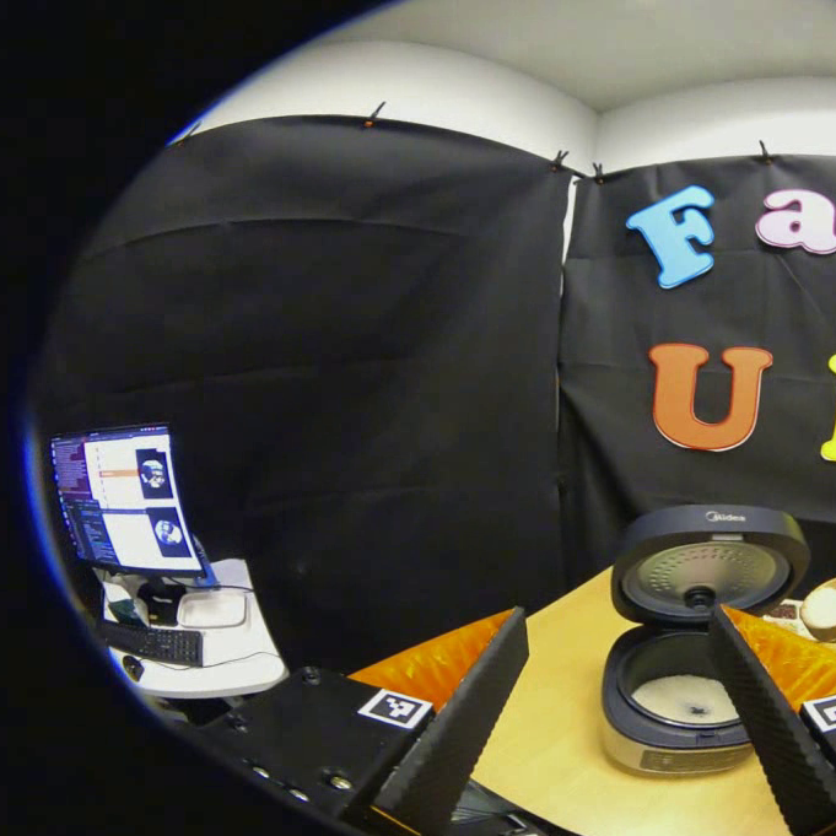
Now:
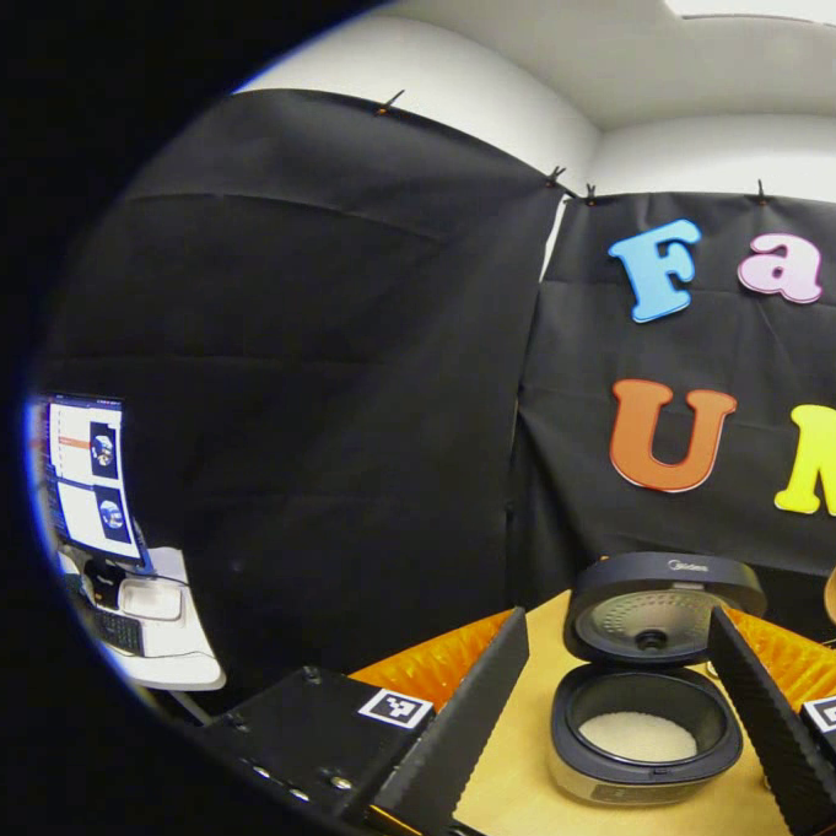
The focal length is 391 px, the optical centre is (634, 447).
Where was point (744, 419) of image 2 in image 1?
[782, 372]
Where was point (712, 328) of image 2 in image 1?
[739, 286]
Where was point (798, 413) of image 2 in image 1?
[835, 361]
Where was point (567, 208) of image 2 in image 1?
[578, 188]
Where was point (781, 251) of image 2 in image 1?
[795, 205]
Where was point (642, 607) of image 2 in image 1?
[687, 562]
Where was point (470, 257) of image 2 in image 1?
[489, 246]
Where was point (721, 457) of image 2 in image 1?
[763, 412]
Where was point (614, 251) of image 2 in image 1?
[631, 223]
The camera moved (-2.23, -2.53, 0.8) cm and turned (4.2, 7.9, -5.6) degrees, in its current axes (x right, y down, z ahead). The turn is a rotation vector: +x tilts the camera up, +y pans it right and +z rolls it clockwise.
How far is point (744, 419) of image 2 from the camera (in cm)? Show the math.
Same point in image 1: (782, 372)
Lens distortion: too large to triangulate
Depth ≈ 90.5 cm
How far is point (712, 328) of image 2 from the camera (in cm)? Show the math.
Same point in image 1: (739, 286)
Lens distortion: too large to triangulate
Depth ≈ 93.4 cm
